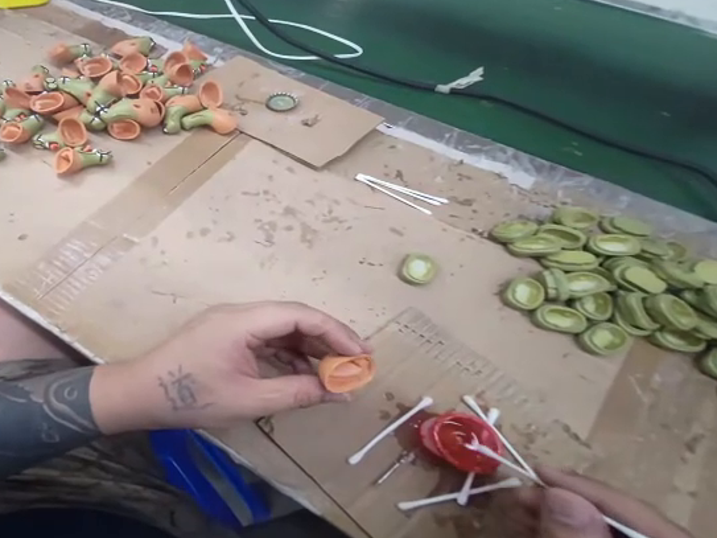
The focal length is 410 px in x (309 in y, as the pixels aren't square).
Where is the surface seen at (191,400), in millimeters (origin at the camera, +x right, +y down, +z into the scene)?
(-84, 93, 217)

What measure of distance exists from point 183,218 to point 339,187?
0.151 m

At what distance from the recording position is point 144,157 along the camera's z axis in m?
0.335

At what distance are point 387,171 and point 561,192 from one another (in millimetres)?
157

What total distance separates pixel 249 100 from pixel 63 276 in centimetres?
29.7

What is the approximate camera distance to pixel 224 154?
37.0 centimetres

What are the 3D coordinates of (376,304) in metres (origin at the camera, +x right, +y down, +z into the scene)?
(0.011, 0.035, 0.363)

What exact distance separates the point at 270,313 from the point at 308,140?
10.26 inches

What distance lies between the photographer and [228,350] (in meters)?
0.220

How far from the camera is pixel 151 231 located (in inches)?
12.45

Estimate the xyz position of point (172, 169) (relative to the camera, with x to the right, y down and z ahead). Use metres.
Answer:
(-0.159, -0.119, 0.343)

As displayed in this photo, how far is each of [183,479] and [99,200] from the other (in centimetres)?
45.2

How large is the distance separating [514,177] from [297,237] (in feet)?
0.748

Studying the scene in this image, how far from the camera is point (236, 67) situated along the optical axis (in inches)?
16.32

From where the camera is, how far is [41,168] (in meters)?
0.294

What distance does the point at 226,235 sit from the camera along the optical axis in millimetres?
340

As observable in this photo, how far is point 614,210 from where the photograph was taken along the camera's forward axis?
495mm

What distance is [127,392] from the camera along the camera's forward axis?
21.1 centimetres
